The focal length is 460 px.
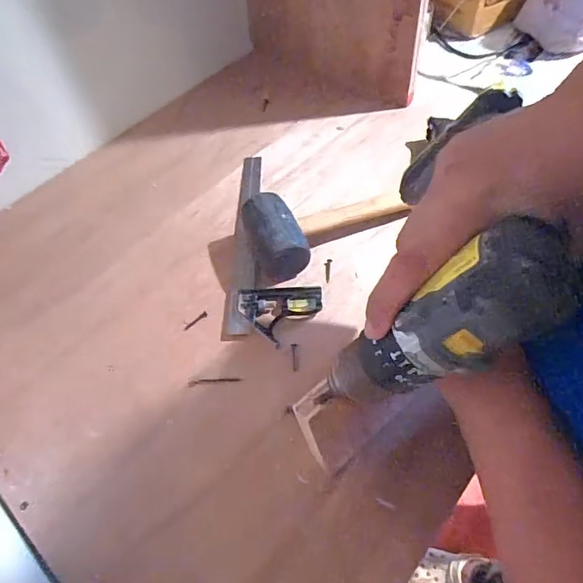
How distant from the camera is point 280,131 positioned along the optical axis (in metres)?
0.698

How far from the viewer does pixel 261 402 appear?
0.450 metres

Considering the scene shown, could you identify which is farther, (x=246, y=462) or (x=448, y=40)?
(x=448, y=40)

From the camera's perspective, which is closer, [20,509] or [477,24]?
[20,509]

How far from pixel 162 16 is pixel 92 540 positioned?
807mm

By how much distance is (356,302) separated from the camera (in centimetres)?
51.0

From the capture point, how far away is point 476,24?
808 millimetres

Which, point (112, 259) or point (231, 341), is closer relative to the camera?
point (231, 341)

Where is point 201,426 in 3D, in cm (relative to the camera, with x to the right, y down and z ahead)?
(-8.7, 13.1, 44.5)

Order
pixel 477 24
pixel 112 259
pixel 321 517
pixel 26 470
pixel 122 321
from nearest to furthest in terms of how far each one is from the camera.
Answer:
pixel 321 517
pixel 26 470
pixel 122 321
pixel 112 259
pixel 477 24

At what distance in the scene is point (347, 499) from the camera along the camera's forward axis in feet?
1.290

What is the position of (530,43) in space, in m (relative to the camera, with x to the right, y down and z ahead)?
(0.394, -0.410, 0.759)

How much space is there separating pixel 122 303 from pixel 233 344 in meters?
0.152

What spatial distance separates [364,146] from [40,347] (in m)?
0.502

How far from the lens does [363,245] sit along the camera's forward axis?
55.2cm

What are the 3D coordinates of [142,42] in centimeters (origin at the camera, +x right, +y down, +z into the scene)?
(-27.0, -45.2, 83.5)

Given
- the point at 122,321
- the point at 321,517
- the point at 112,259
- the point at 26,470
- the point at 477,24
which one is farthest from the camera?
the point at 477,24

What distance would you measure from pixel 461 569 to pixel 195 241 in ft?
3.174

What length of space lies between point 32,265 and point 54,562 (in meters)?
0.363

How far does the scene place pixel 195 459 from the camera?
0.428 m

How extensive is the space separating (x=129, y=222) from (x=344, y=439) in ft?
1.355

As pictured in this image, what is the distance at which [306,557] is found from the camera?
14.77 inches

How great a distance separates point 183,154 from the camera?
0.685m
